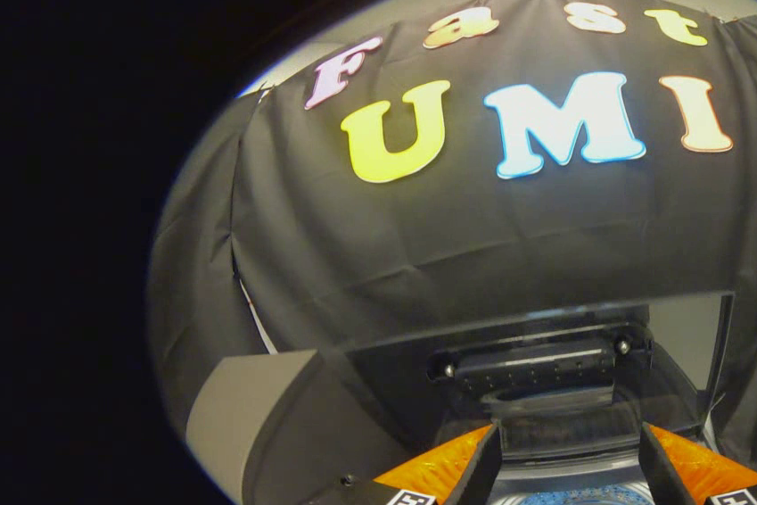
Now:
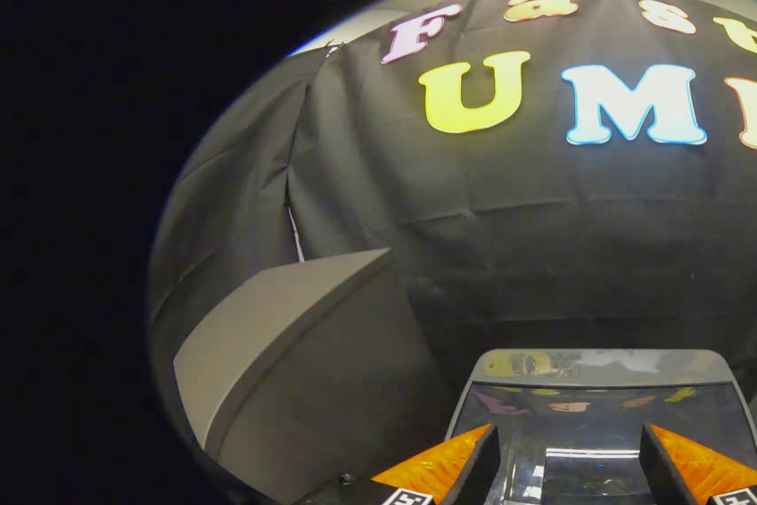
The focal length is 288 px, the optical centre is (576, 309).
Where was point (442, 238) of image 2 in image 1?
[390, 296]
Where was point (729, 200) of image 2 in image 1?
[679, 213]
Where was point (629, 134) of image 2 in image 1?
[562, 158]
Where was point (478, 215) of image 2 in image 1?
[421, 269]
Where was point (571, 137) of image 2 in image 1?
[501, 171]
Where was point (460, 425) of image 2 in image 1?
hidden
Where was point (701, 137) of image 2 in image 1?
[639, 150]
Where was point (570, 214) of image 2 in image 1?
[512, 255]
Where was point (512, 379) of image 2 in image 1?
hidden
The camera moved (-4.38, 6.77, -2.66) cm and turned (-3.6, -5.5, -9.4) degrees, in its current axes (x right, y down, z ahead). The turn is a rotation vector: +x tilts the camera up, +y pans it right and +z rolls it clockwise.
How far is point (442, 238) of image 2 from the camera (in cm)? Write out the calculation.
Same point in image 1: (390, 296)
Lens distortion: too large to triangulate
Estimated depth: about 71.5 cm
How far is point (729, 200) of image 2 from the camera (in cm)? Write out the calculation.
Same point in image 1: (679, 213)
Lens distortion: too large to triangulate
Estimated depth: about 64.3 cm
